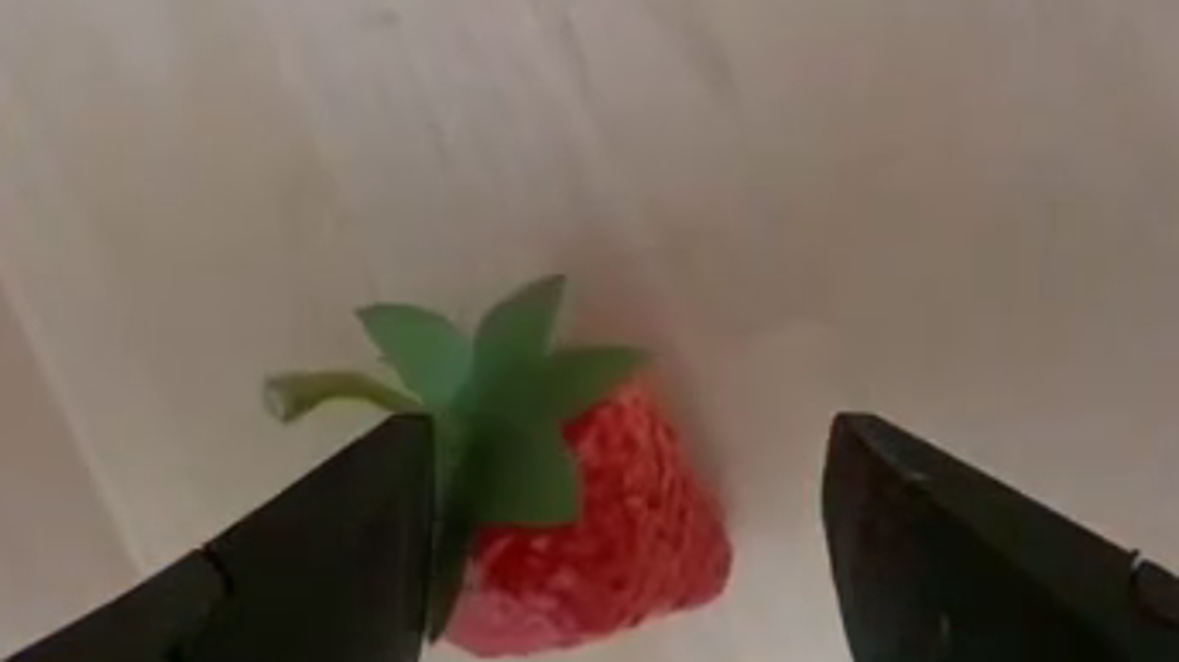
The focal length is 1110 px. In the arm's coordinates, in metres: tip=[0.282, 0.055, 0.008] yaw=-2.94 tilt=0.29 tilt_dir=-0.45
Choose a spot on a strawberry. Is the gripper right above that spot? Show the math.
Strawberry: at (584, 550)
Where the gripper would land: (656, 427)
Gap right in the image ≈ -0.007 m
Gap up in the image ≈ -0.012 m
Image right, in the arm's axes = (cos(yaw), sin(yaw)) = (cos(-2.94), sin(-2.94)) = (-0.980, -0.200)
Image up, in the arm's axes = (-sin(yaw), cos(yaw)) = (0.200, -0.980)
Move = gap right × image right + gap up × image up = -0.007 × (-0.980, -0.200) + (-0.012) × (0.200, -0.980) = (0.004, 0.013) m
Goal = tip + move = (0.282, 0.055) + (0.004, 0.013) = (0.286, 0.068) m
Distance to move = √(0.004² + 0.013²) = 0.014 m
Lined up (within 0.02 m)? 0.014 < 0.02, so yes
